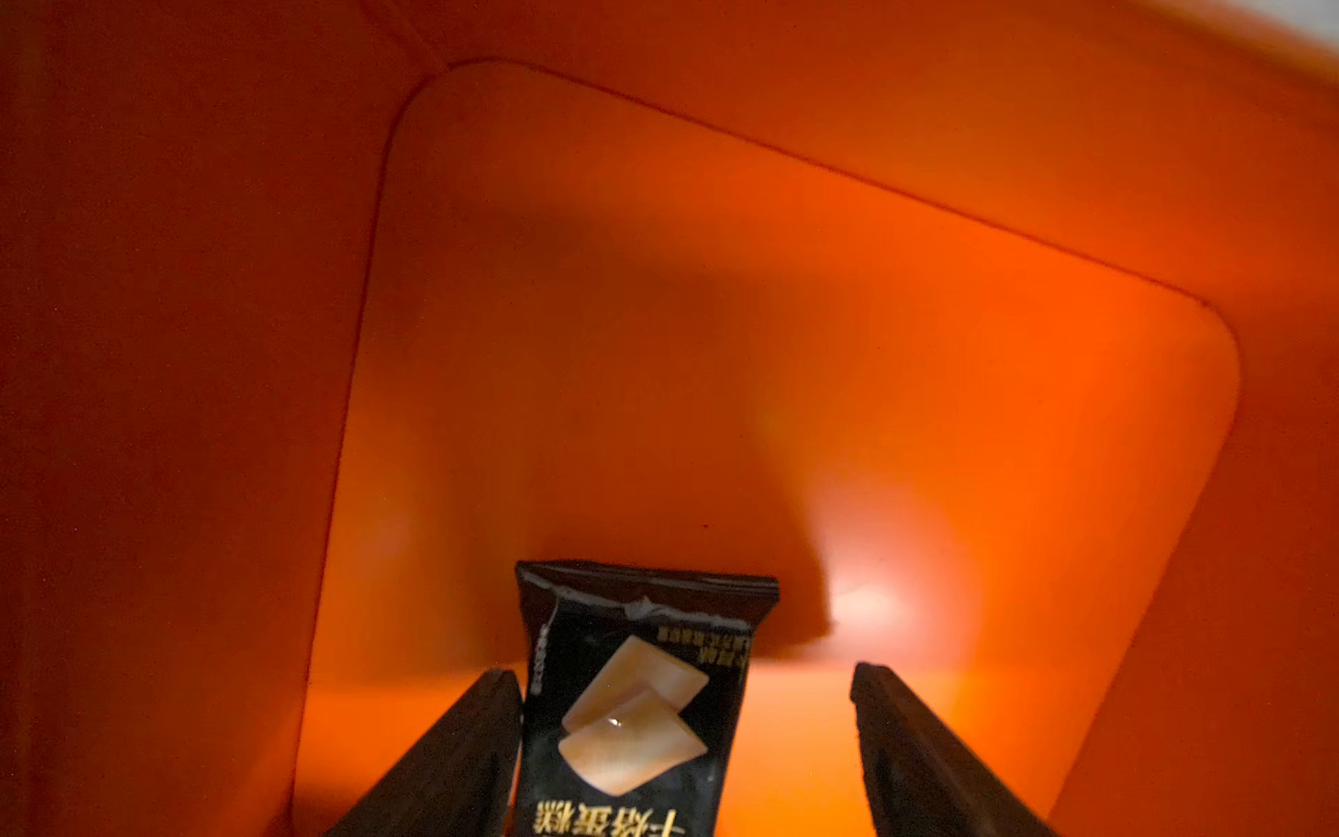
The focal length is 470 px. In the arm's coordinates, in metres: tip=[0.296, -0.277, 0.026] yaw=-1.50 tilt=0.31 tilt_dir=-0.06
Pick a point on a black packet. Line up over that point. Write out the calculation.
Black packet: pixel (638, 696)
Spot straight below the gripper: (677, 687)
Error right in the image ≈ -0.008 m
Error up in the image ≈ 0.003 m
Image right, in the arm's axes = (cos(yaw), sin(yaw)) = (cos(-1.50), sin(-1.50)) = (0.071, -0.997)
Image up, in the arm's axes = (-sin(yaw), cos(yaw)) = (0.997, 0.071)
Move = error right * image right + error up * image up = -0.008 * (0.071, -0.997) + 0.003 * (0.997, 0.071) = (0.002, 0.008) m
New position = tip + move = (0.296, -0.277) + (0.002, 0.008) = (0.298, -0.269) m
Distance to move = sqrt(0.002^2 + 0.008^2) = 0.008 m
Lined up before the move (within 0.02 m)? 0.008 < 0.02, so yes
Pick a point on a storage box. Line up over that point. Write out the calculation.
Storage box: pixel (651, 327)
Spot straight below the gripper: (677, 687)
Error right in the image ≈ -0.005 m
Error up in the image ≈ 0.068 m
Image right, in the arm's axes = (cos(yaw), sin(yaw)) = (cos(-1.50), sin(-1.50)) = (0.071, -0.997)
Image up, in the arm's axes = (-sin(yaw), cos(yaw)) = (0.997, 0.071)
Move = error right * image right + error up * image up = -0.005 * (0.071, -0.997) + 0.068 * (0.997, 0.071) = (0.067, 0.010) m
New position = tip + move = (0.296, -0.277) + (0.067, 0.010) = (0.363, -0.267) m
Distance to move = sqrt(0.067^2 + 0.010^2) = 0.068 m
Lined up before the move (within 0.02 m)? 0.068 >= 0.02, so no
